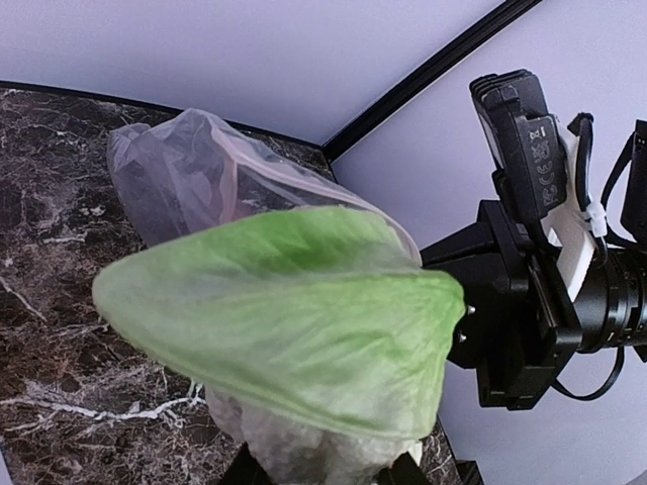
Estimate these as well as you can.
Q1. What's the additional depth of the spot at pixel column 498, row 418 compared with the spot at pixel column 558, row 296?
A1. 40.7 centimeters

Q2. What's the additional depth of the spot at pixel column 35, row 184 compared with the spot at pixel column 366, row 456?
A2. 19.9 centimeters

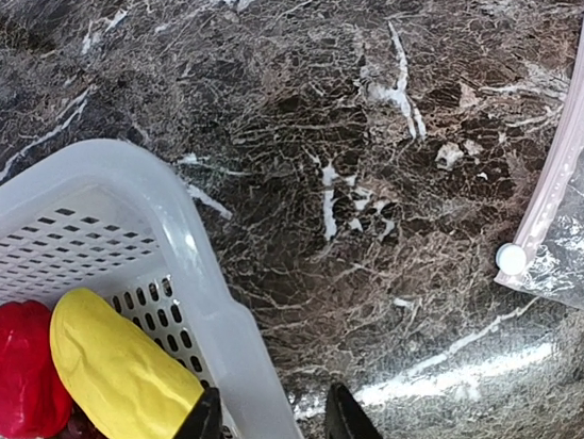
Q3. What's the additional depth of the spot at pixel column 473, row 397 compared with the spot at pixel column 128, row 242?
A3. 2.5 centimeters

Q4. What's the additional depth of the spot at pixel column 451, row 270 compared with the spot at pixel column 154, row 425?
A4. 4.0 centimeters

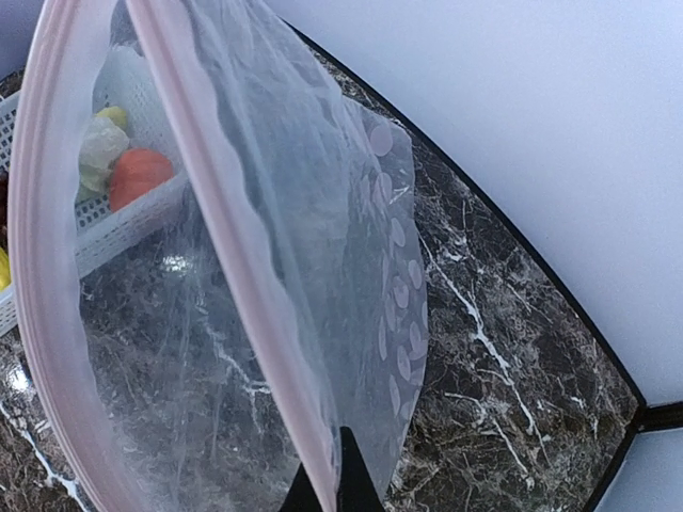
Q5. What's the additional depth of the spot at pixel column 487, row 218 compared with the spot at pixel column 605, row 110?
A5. 16.1 centimeters

